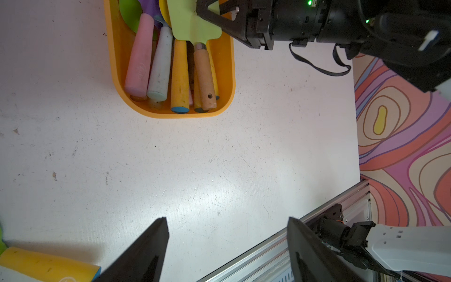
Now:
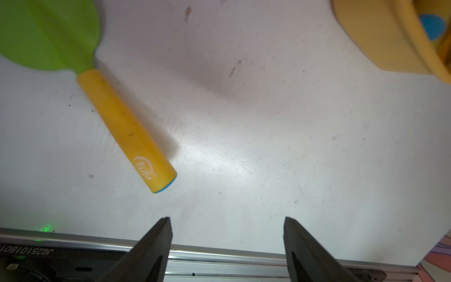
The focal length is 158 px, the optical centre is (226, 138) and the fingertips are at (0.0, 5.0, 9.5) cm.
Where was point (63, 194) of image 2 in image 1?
out of view
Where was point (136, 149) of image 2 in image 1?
[58, 276]
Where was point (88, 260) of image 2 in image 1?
out of view
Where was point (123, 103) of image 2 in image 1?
[36, 253]
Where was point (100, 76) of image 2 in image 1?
[13, 249]
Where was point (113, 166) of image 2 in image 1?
out of view
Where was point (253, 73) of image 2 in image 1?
[121, 171]
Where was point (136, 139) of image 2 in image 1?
[54, 270]
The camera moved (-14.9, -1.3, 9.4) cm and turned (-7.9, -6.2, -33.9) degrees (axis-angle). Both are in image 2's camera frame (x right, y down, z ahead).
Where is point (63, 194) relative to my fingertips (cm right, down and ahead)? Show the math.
Match in image 1: out of view, so can't triangulate
Depth ≈ 15.3 cm
Right of the camera ≈ -15.8 cm
Down from the camera ≈ 5.1 cm
From the fingertips = (right, down, depth) - fingertips = (-15.8, 5.1, 15.3) - (0.0, 5.0, 9.5) = (-15.8, 0.1, 5.8) cm
Would the fingertips close on that exact spot? no
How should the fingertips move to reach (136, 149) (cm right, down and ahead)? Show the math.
Match in image 1: (58, 276)
Lens distortion: small
Without the rotation = (58, 276) rotated by (7.9, 6.2, 33.9) degrees = (65, 141)
Shift in x = 65 - 136 = -71 px
Pixels from centre = 65 - 226 = -161 px
Depth = (focal length · move right - pixels from centre · move ahead) / shift = (158 · (-14.9) - (-161) · 9.4) / (-71) = (-2354.2 - (-1513.4)) / (-71) = -840.8 / (-71) = 11.8 cm
Right of the camera = (x - centre x) · depth / focal length = (136 - 226) · 11.8 / 158 = -6.7 cm
Down from the camera = (y - centre y) · depth / focal length = (149 - 138) · 11.8 / 158 = 0.8 cm
From the fingertips = (right, down, depth) - fingertips = (-6.7, 0.8, 11.8) - (0.0, 5.0, 9.5) = (-6.7, -4.2, 2.3) cm
Would the fingertips close on that exact spot? no
